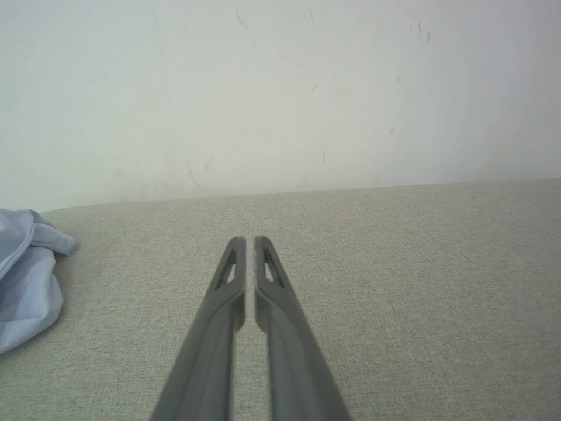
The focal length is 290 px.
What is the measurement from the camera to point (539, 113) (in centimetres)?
56.6

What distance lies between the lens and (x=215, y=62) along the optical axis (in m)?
0.45

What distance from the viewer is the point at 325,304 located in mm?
255

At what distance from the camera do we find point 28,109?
460mm

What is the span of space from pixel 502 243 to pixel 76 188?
2.327 ft

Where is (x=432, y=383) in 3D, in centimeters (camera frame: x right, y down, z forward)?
(10.4, 11.9, 20.4)

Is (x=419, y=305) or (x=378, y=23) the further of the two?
(x=378, y=23)

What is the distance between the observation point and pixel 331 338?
229 millimetres

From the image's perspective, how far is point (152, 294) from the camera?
0.871 feet

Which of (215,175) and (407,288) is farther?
(215,175)

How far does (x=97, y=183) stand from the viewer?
0.56m

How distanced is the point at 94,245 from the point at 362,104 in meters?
0.48

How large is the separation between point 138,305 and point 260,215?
18.2 centimetres

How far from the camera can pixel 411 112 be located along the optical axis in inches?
21.22

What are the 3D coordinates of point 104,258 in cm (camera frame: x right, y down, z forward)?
(-20.0, 5.5, 31.3)

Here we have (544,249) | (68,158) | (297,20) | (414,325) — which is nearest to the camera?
(414,325)

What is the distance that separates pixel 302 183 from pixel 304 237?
11.26 inches

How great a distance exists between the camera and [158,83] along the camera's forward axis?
46.3cm

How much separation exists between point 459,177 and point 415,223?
0.36 metres

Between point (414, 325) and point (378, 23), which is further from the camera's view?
point (378, 23)

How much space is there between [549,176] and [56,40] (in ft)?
3.29

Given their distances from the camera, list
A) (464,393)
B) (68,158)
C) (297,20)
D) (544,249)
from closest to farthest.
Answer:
(464,393) < (544,249) < (297,20) < (68,158)

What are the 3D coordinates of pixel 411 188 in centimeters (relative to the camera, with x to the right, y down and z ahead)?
(20.1, -3.4, 45.6)
